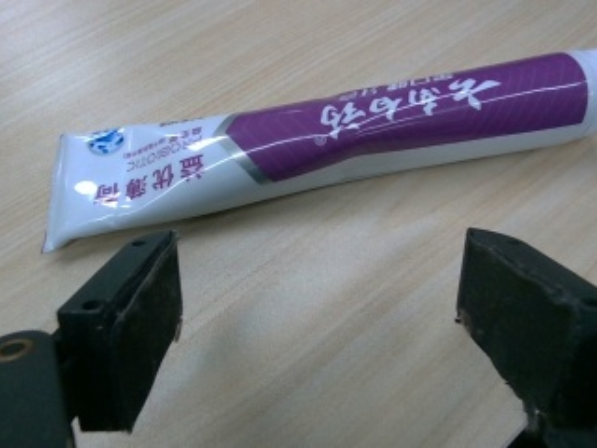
How far is the surface at column 491, row 155 from me, looking through this camera (centimetres)?
Answer:
About 14.0 centimetres from the camera.
What depth would a depth sensor at the camera report for the surface at column 435, row 379 (centimetres)?
Answer:
11.5 centimetres, roughly.
Estimate the distance from the camera to the surface at column 556, row 144. Use centimetres.
Answer:
I'd say 13.8 centimetres.
